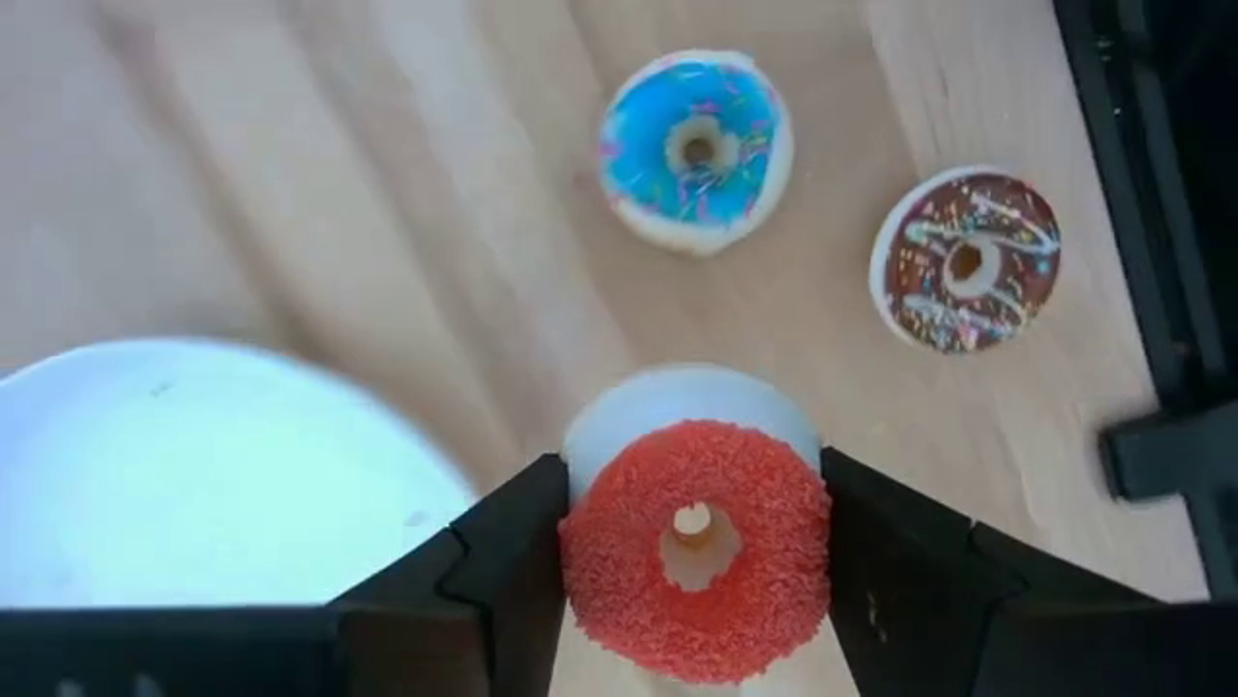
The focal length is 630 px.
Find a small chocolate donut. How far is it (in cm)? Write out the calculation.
Location: (964, 264)
Opposite edges: (936, 349), (995, 171)
Span in the image = √((995 - 936)² + (349 - 171)²) = 188 px
Physical span ≈ 4.7 cm
Distance = focal length × physical span / span in the image = 630 × 4.7 / 188 = 15.8 cm
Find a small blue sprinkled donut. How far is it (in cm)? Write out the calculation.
Location: (693, 148)
Opposite edges: (600, 152), (792, 152)
Span in the image = 792 - 600 = 192 px
Physical span ≈ 4.8 cm
Distance = focal length × physical span / span in the image = 630 × 4.8 / 192 = 15.8 cm
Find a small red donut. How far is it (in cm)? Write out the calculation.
Location: (707, 636)
Opposite edges: (561, 551), (825, 551)
Span in the image = 825 - 561 = 264 px
Physical span ≈ 3.6 cm
Distance = focal length × physical span / span in the image = 630 × 3.6 / 264 = 8.6 cm
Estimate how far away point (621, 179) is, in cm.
15.2
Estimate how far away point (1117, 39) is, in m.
0.160
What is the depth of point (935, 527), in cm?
7.4
